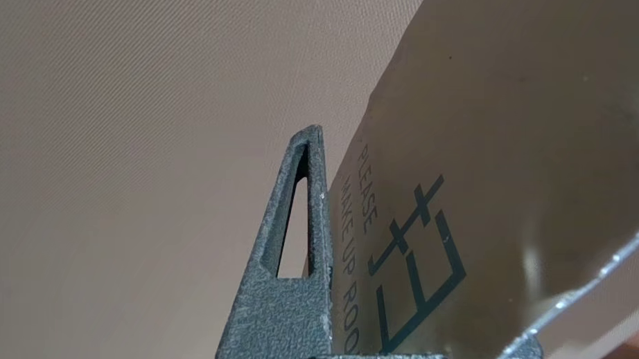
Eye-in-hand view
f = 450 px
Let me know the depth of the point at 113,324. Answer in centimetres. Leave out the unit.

39.2

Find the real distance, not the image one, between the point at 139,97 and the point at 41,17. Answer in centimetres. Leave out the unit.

6.0

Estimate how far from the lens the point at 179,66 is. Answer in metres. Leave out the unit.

0.231

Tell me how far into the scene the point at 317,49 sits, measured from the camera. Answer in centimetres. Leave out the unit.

22.1

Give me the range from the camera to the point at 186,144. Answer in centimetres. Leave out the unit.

26.3

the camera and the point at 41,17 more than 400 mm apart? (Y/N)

N

